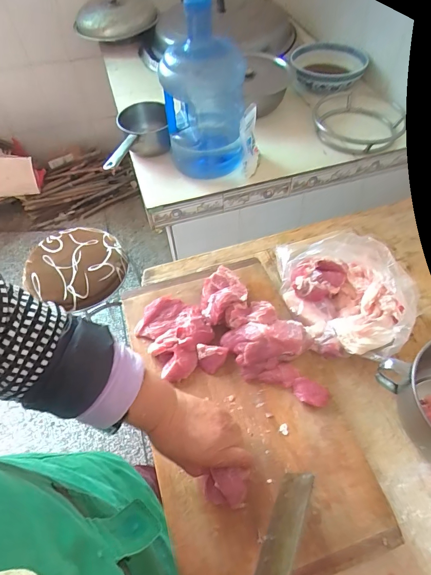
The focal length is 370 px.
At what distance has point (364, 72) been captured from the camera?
3.904 feet

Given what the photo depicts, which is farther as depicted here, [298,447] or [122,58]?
[122,58]

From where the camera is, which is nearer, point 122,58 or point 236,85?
point 236,85

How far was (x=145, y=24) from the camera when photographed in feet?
4.682

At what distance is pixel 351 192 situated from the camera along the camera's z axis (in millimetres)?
1088

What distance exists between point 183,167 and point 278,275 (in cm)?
50.9

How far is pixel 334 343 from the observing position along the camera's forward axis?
53.7cm

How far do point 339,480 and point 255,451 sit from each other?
0.101 m

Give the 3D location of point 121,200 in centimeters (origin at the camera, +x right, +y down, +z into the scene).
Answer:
(-49.3, -45.5, 191.2)

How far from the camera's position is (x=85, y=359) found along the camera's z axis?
0.332 meters

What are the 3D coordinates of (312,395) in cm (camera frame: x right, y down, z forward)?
(12.6, 14.0, 47.3)

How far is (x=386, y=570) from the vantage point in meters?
0.411

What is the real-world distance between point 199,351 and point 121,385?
0.584 ft

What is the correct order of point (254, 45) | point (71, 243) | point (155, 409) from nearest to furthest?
1. point (155, 409)
2. point (71, 243)
3. point (254, 45)

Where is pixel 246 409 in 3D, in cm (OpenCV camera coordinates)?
(4.0, 16.1, 48.0)

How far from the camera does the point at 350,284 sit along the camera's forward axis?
597 millimetres

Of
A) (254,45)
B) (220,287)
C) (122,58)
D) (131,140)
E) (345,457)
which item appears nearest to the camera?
(345,457)

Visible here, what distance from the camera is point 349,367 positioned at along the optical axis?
0.547 m

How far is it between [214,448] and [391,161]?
3.324 ft

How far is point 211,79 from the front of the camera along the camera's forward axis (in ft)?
2.681

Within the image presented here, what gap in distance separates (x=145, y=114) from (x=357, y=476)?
1.012 meters

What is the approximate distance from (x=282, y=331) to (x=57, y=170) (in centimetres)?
188.1

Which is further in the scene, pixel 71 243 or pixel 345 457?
pixel 71 243
